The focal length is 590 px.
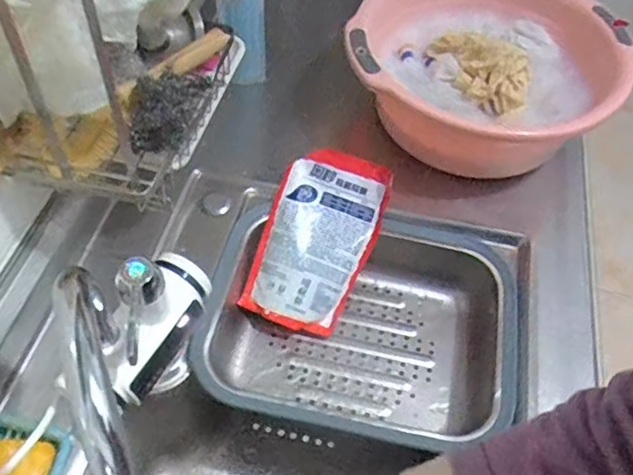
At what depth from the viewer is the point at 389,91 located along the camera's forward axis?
689 mm

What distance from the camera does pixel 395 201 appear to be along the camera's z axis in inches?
29.44

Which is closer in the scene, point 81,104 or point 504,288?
point 81,104

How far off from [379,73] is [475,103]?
0.17 metres

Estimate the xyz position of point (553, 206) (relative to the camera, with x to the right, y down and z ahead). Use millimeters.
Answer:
(306, -39, 763)

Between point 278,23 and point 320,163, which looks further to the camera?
point 278,23

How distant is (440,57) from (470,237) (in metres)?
0.27

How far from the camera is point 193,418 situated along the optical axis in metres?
0.75

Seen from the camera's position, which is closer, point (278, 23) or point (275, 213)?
point (275, 213)

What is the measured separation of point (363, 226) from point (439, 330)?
0.16m

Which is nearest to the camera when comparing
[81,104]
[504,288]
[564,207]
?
[81,104]

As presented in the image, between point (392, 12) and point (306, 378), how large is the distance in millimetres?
533

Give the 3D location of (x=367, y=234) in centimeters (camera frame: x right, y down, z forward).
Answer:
(6.3, -0.3, 72.8)

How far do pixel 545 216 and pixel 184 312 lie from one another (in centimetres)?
47.0

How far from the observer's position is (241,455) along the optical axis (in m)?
0.74

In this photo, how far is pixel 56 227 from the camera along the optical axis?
24.53 inches

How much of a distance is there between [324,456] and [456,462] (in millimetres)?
382

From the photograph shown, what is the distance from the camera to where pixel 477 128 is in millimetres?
651

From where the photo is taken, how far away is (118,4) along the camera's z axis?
535mm

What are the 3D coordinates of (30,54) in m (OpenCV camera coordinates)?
(-0.213, -0.136, 0.440)

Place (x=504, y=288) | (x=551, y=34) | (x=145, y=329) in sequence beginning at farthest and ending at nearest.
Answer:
(x=551, y=34) > (x=504, y=288) > (x=145, y=329)

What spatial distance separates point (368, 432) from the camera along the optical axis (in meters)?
0.58

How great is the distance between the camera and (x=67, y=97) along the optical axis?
0.47 m
